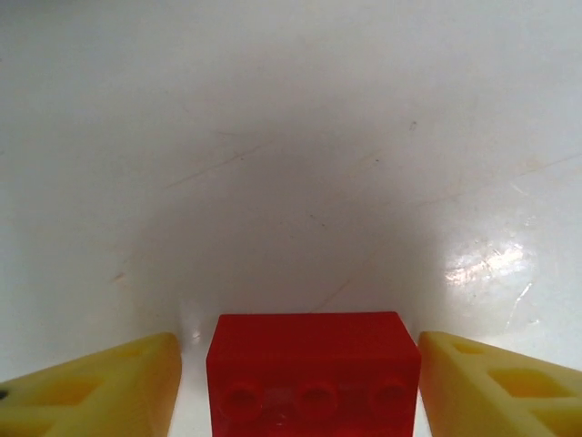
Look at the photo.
depth reading for the point at (84, 178) (centimeters): 8.6
farther target (the point at (423, 299), the point at (486, 381)): point at (423, 299)
the point at (246, 334) camera range (centimeters): 8.8
the point at (385, 123) z distance from camera (centimeters): 8.4
